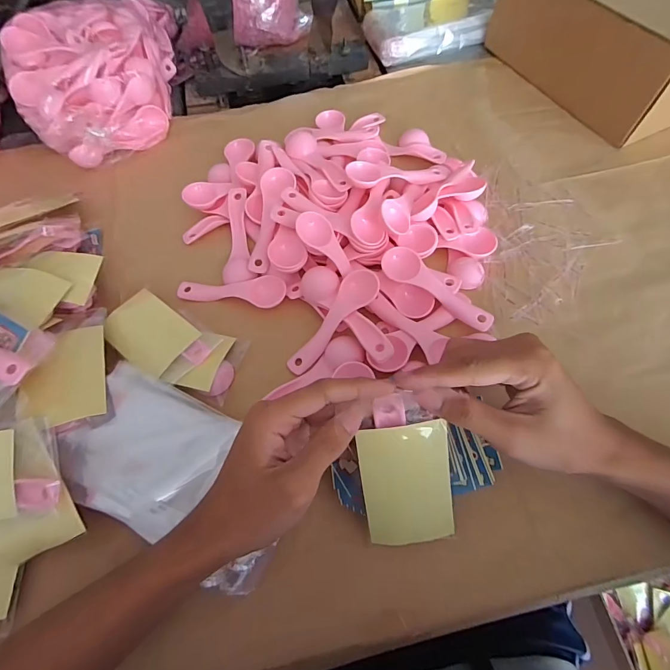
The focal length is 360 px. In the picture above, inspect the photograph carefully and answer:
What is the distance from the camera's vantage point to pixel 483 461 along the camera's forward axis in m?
0.280

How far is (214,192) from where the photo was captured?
39.7 cm

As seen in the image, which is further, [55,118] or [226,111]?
[226,111]

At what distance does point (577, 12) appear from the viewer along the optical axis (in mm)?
394

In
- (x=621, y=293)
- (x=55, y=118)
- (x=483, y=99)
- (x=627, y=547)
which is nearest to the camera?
(x=627, y=547)

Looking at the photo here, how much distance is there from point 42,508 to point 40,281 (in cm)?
19.1

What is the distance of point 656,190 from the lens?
0.388 metres

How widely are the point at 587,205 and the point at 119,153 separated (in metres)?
0.540

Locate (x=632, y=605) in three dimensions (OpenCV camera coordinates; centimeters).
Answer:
(57.4, 52.1, 70.5)

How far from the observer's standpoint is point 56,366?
11.55 inches

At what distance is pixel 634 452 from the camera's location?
220 millimetres

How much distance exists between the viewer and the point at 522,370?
211 mm

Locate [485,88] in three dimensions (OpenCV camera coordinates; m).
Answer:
(0.194, -0.318, 0.469)

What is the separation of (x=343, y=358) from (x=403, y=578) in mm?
170

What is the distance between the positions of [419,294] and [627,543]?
0.236m

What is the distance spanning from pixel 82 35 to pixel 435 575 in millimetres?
666

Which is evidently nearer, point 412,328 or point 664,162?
point 412,328

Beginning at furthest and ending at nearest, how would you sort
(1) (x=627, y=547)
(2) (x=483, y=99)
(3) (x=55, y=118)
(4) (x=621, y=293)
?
(2) (x=483, y=99) → (3) (x=55, y=118) → (4) (x=621, y=293) → (1) (x=627, y=547)

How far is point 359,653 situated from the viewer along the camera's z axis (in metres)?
0.248

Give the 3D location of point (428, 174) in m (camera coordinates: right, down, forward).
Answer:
(0.100, -0.173, 0.391)

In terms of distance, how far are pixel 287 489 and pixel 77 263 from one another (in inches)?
12.13

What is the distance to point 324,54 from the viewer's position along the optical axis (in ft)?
1.640

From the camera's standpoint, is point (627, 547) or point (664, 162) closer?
point (627, 547)
